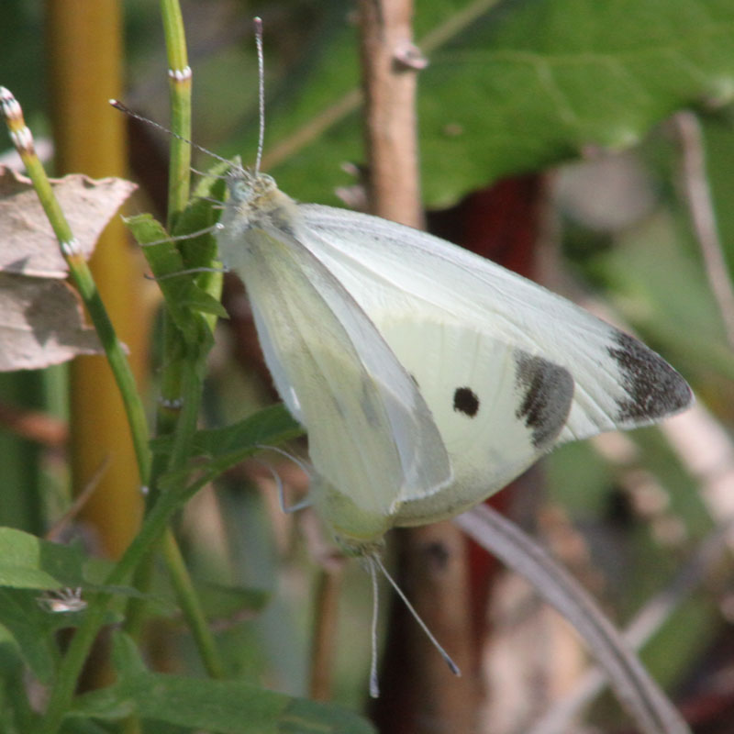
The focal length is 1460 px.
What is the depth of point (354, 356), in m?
0.082
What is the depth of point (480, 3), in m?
0.104
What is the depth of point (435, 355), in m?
0.087
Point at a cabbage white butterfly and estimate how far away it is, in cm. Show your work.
Pixel: (418, 359)
Opposite edges: (221, 258), (648, 423)
Span in pixels = √((648 − 221)² + (423 − 258)²) = 458 px
Real span ≈ 2.6 cm
Distance = focal length × real span / span in pixels = 1460 × 2.6 / 458 = 8.3 cm
